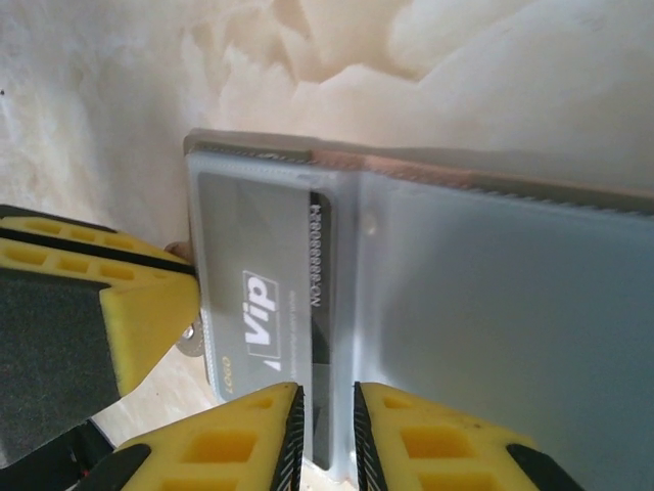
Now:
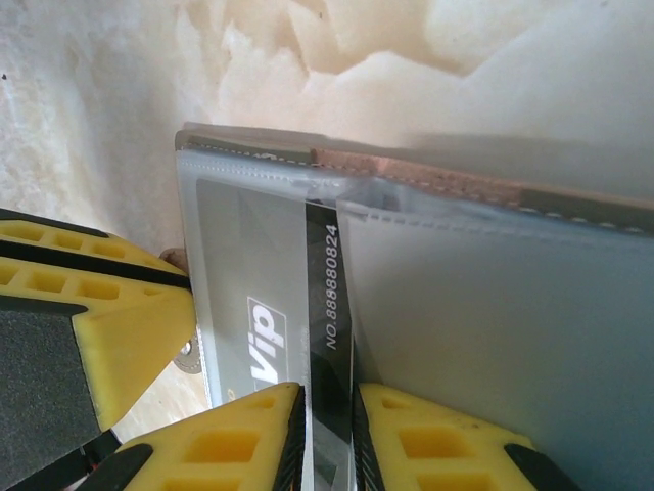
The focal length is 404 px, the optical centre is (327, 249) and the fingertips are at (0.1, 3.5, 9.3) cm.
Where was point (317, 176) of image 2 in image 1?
[313, 171]
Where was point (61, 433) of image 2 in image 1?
[87, 397]
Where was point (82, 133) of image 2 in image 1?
[84, 142]
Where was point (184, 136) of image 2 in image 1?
[192, 141]
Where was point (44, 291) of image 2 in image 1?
[72, 271]
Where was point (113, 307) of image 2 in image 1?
[132, 285]
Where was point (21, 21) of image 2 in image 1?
[24, 41]
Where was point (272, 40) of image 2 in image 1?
[266, 56]
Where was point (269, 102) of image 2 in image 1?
[264, 108]
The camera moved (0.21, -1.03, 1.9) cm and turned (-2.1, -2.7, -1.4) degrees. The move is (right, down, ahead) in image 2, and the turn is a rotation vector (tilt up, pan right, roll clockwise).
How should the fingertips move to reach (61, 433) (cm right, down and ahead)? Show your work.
In image 1: (87, 397)
Lens distortion: small
Without the rotation = (87, 397) rotated by (2.1, 2.7, 1.4) degrees = (112, 371)
Parallax in y = 371 − 433 = -62 px
Pixels from centre = 371 − 249 = 122 px
Depth = (focal length × move down − pixels from centre × move ahead) / parallax = (404 × (-1.03) − 122 × 1.9) / (-62) = (-416.12 − 231.8) / (-62) = -647.92 / (-62) = 10.5 cm
Right of the camera = (x − centre x) × depth / focal length = (61 − 327) × 10.5 / 404 = -6.9 cm
Down from the camera = (y − centre y) × depth / focal length = (433 − 249) × 10.5 / 404 = 4.8 cm
From the fingertips = (right, down, depth) − fingertips = (-6.9, 4.8, 10.5) − (0.1, 3.5, 9.3) = (-7.0, 1.3, 1.2) cm
Between the fingers? no
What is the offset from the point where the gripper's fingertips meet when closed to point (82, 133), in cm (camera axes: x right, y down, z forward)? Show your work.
In image 1: (84, 142)
Lens distortion: small
Without the rotation = (84, 142) rotated by (2.1, 2.7, 1.4) degrees = (110, 123)
Parallax in x = 110 − 82 = 28 px
Pixels from centre = 110 − 327 = -217 px
Depth = (focal length × move right − pixels from centre × move ahead) / parallax = (404 × 0.21 − (-217) × 1.9) / 28 = (84.84 − (-412.3)) / 28 = 497.14 / 28 = 17.8 cm
Right of the camera ≈ -11.0 cm
Down from the camera ≈ -5.2 cm
From the fingertips = (right, down, depth) − fingertips = (-11.0, -5.2, 17.8) − (0.1, 3.5, 9.3) = (-11.1, -8.7, 8.5) cm
Between the fingers? no
